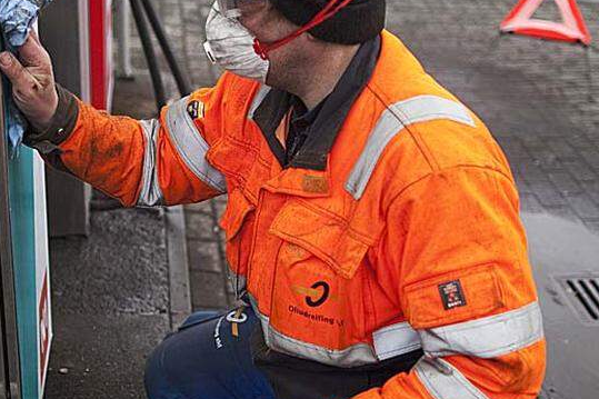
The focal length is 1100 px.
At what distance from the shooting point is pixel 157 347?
3564mm

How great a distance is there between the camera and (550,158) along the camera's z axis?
20.3 ft

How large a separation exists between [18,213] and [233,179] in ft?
1.77

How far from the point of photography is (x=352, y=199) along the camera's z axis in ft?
7.91

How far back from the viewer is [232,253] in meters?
2.80

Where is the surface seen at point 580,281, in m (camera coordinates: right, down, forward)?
(1.26, 0.37, 4.91)

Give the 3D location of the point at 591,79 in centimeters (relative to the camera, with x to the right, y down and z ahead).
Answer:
(198, -81, 755)

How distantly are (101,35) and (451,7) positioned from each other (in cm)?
469

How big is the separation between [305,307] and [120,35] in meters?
4.20

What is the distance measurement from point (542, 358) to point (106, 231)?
2748mm

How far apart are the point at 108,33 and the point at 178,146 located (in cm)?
241

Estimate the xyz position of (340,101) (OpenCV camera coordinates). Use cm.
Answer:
(9, -22, 251)

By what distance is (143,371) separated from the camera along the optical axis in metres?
3.61

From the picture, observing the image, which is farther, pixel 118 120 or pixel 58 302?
pixel 58 302

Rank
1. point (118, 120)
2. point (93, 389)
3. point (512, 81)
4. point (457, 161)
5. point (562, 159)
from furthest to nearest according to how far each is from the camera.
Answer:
point (512, 81), point (562, 159), point (93, 389), point (118, 120), point (457, 161)

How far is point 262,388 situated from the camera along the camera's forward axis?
324cm

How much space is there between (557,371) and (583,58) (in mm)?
4200

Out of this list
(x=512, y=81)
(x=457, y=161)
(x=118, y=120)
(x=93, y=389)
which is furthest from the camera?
(x=512, y=81)

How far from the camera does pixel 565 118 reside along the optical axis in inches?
267

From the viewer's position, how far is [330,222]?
7.97 ft

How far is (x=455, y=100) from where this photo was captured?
99.4 inches

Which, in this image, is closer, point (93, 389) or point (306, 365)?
point (306, 365)

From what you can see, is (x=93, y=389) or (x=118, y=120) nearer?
(x=118, y=120)
